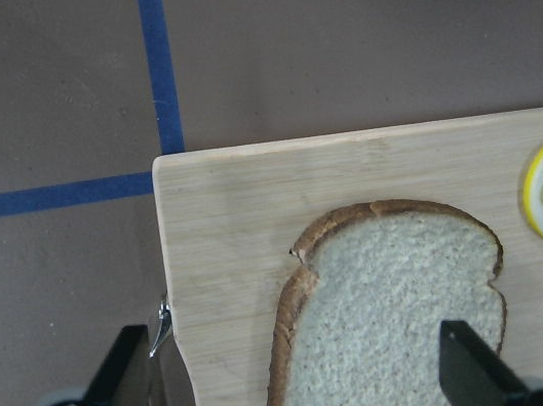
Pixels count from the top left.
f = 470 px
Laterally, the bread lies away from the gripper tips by 2 inches right.
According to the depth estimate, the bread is 8 inches from the camera.
